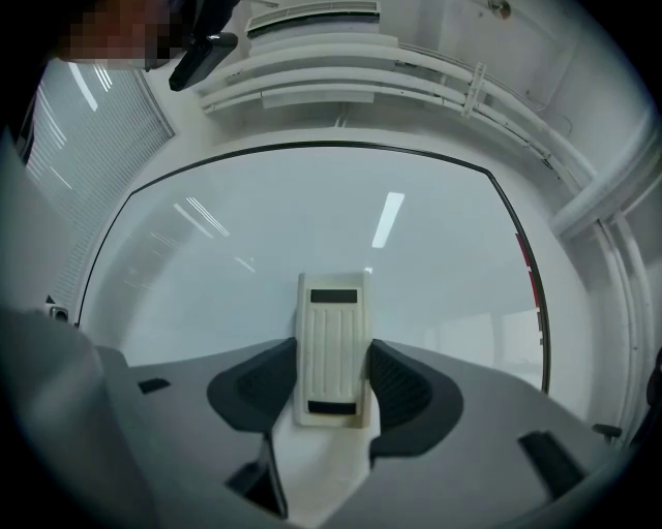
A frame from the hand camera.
> Estimate the camera's range to the cream ribbed eraser near (333, 346).
96 millimetres.
> Estimate the camera's range to the whiteboard near (311, 217).
180 millimetres.
> Estimate the camera's range to pixel (270, 316).
135 millimetres.
> Estimate the camera's range to pixel (412, 207).
181 millimetres.
> Estimate the camera's range to pixel (393, 242).
161 millimetres.
> Estimate the camera's range to pixel (321, 204).
188 millimetres.
> Estimate the real-world distance between the whiteboard near (311, 217) and the cream ribbed eraser near (333, 346).
141 millimetres.
> Now determine: pixel (312, 316) or pixel (342, 181), which is farther from the camera?
Pixel (342, 181).
